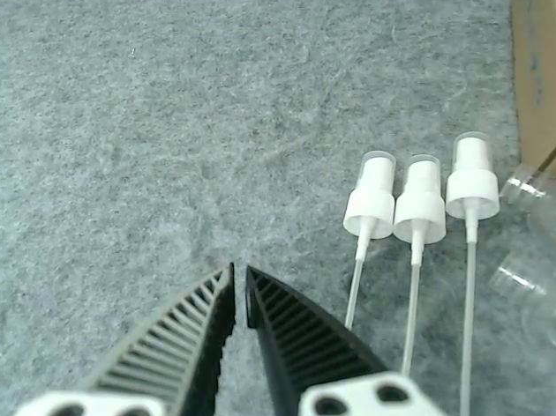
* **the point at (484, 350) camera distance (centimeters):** 17.0
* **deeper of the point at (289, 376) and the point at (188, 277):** point at (188, 277)
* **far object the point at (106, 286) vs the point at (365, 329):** point at (106, 286)
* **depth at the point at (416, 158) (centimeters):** 21.7
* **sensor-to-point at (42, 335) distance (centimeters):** 20.5
